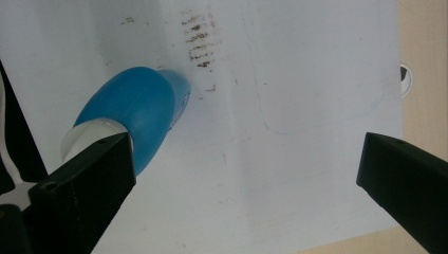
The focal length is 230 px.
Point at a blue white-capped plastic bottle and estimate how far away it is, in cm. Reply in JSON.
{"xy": [137, 105], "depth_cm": 13.7}
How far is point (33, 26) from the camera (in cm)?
27.1
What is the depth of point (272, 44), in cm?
29.6
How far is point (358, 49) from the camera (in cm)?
30.5
